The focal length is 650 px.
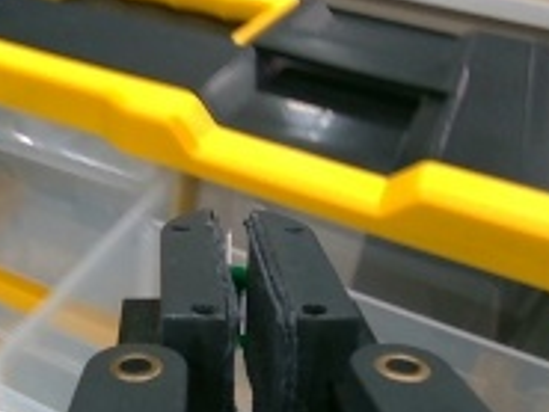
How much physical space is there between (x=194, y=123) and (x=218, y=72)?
29 millimetres

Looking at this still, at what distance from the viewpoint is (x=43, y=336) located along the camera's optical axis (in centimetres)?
13.4

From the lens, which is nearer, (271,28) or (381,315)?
(381,315)

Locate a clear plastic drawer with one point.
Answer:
(517, 392)

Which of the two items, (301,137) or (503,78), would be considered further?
(503,78)

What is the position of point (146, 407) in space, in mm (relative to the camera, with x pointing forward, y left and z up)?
(64, 13, -20)

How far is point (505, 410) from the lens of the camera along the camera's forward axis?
0.539ft

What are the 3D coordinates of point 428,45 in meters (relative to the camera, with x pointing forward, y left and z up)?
(0.263, -0.058, 0.062)

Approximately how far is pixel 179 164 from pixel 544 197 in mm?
94

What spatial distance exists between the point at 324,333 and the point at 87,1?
258 mm

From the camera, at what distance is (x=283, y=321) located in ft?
0.268

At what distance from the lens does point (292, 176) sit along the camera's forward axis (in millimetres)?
176

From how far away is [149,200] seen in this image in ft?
0.580

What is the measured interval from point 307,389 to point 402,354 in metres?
0.013

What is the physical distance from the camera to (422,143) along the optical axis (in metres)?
0.190

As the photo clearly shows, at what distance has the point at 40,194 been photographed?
0.224 meters

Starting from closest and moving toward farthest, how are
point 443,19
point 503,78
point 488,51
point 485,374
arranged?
point 485,374 < point 503,78 < point 488,51 < point 443,19

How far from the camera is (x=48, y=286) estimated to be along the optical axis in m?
0.249
